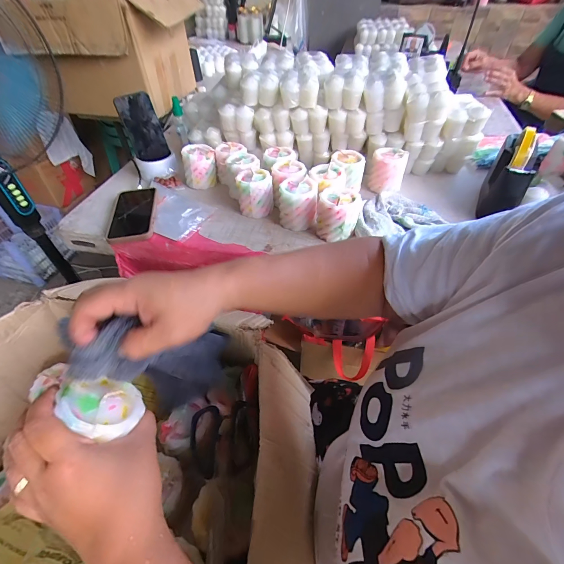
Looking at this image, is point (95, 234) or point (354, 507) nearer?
point (354, 507)

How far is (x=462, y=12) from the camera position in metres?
1.57

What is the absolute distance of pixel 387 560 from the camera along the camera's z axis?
0.18 metres

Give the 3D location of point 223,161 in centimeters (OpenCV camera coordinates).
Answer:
(-12.8, -26.3, 67.4)

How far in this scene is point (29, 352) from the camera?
1.439ft

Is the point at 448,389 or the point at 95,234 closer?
the point at 448,389

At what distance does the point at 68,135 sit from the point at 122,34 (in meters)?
0.85

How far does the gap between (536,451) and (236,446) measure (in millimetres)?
284

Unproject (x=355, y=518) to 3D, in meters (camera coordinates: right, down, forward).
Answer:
(0.051, 0.165, 0.216)

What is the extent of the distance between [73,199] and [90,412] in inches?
67.72

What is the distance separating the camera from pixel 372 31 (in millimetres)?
1460

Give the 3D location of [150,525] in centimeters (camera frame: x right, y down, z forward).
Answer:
(-9.1, 16.8, 21.4)

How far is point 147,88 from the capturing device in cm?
94.9

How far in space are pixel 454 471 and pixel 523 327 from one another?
3.81 inches

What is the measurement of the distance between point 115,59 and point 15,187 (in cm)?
45.1

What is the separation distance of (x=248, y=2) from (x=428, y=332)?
7.012ft

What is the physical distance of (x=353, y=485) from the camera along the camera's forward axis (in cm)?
23.6

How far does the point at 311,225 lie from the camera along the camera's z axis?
0.57 m

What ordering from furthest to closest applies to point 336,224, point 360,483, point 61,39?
point 61,39, point 336,224, point 360,483

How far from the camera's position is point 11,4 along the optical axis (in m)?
0.74

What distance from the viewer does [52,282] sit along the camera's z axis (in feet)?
5.15

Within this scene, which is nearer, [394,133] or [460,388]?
[460,388]

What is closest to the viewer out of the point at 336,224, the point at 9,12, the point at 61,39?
the point at 336,224
